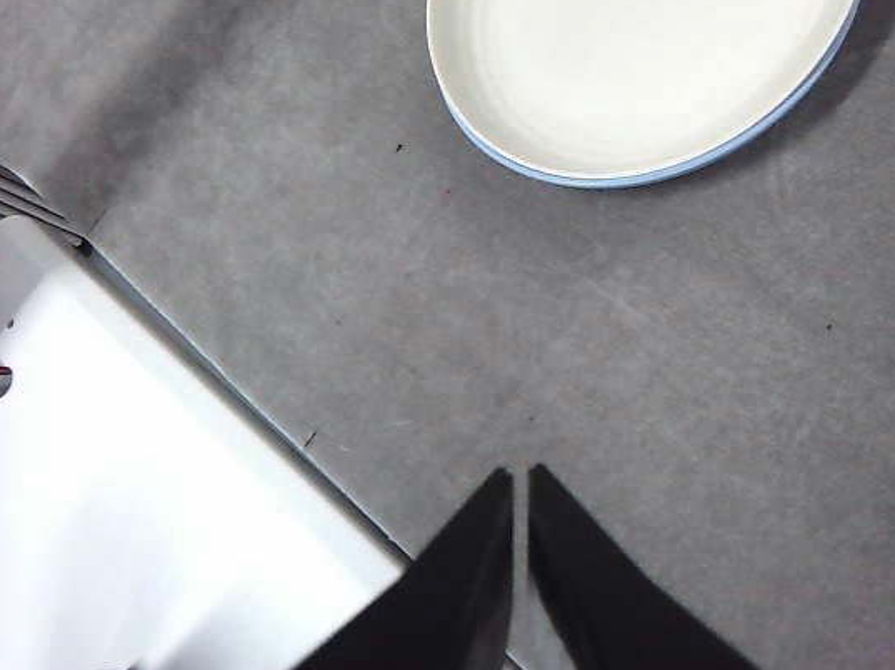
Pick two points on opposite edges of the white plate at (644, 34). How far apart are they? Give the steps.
Real size ≈ 18.7 cm
Opposite edges: (429, 50), (835, 50)
Size in the image = 835 - 429 = 406 px
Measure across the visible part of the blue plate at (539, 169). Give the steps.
Real size ≈ 18.7 cm
Opposite edges: (429, 50), (837, 50)
Size in the image = 837 - 429 = 408 px
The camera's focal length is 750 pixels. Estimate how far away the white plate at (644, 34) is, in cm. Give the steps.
Depth = focal length · real size / size in the image = 750 · 18.7 / 406 = 34.5 cm
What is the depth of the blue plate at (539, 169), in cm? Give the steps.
Depth = focal length · real size / size in the image = 750 · 18.7 / 408 = 34.4 cm
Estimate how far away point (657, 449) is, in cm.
30.5
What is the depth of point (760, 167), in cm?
32.6
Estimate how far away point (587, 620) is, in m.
0.077
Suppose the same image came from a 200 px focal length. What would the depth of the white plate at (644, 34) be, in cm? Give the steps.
Depth = focal length · real size / size in the image = 200 · 18.7 / 406 = 9.2 cm
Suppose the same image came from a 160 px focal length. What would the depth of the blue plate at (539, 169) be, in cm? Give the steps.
Depth = focal length · real size / size in the image = 160 · 18.7 / 408 = 7.3 cm
